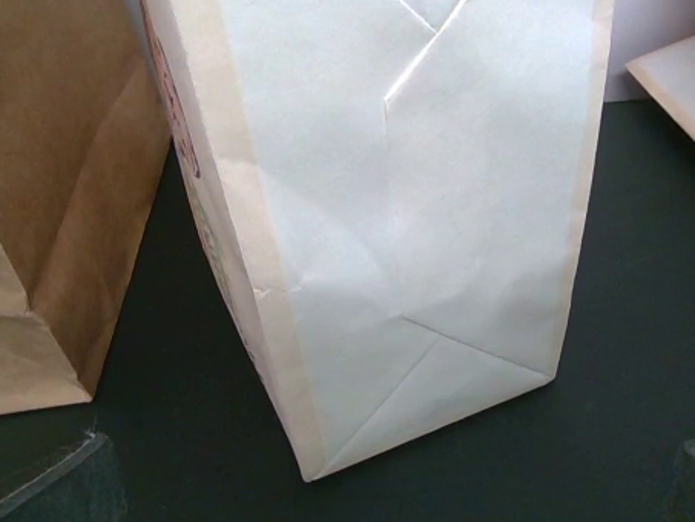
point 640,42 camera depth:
43 cm
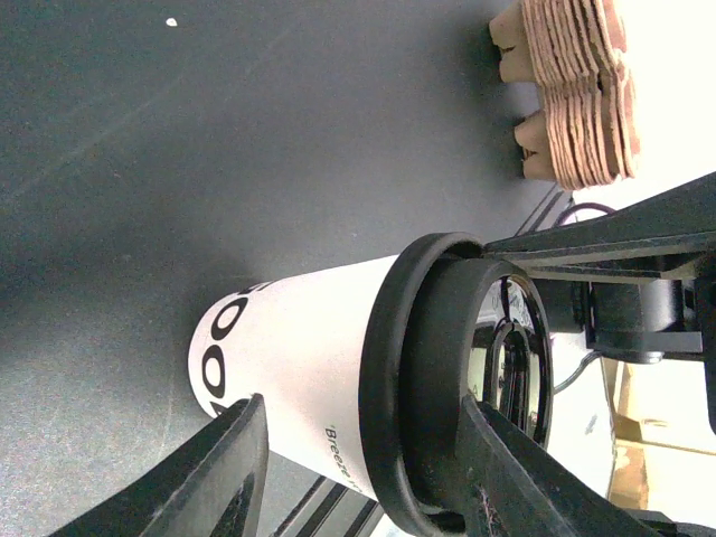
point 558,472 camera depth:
6 cm
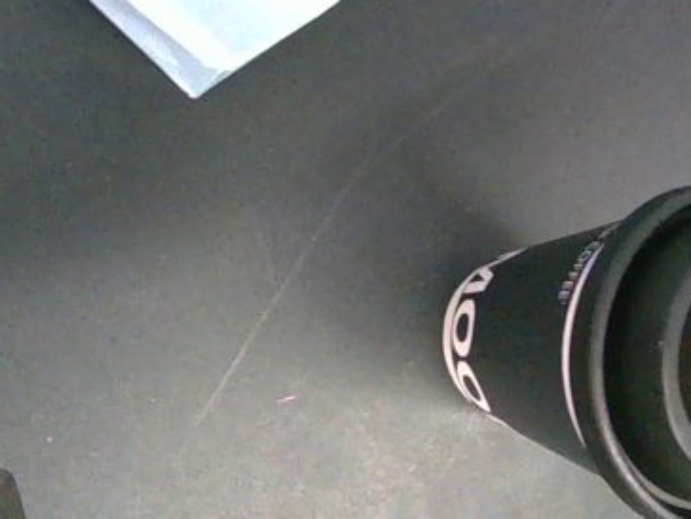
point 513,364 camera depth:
21 cm
